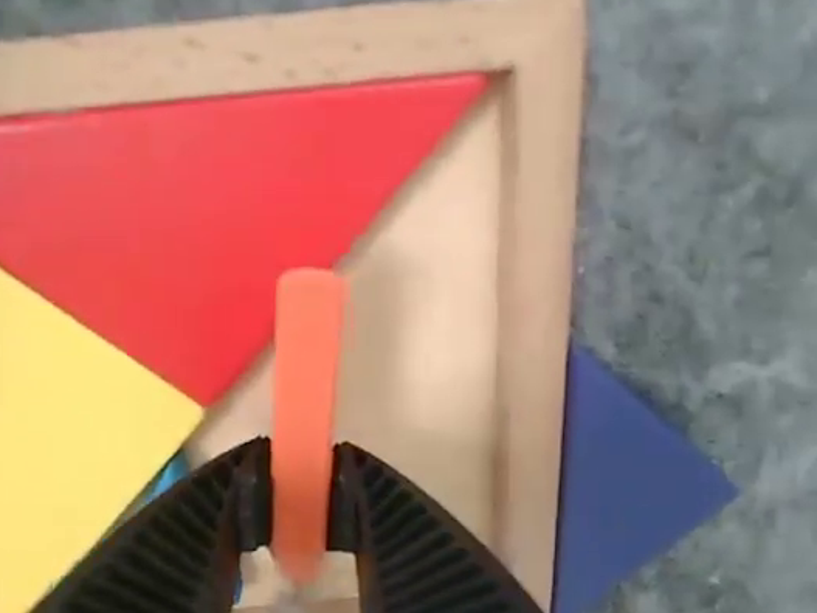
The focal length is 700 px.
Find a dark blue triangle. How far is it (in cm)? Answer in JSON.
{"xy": [630, 483], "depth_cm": 14.0}
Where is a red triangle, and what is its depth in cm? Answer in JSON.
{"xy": [171, 197], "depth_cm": 11.4}
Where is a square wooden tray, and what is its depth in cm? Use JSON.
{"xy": [534, 214], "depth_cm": 11.8}
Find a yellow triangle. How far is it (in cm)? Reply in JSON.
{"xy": [16, 415], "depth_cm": 12.9}
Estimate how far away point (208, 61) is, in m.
0.11
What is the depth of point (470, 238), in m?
0.12
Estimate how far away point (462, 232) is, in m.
0.12
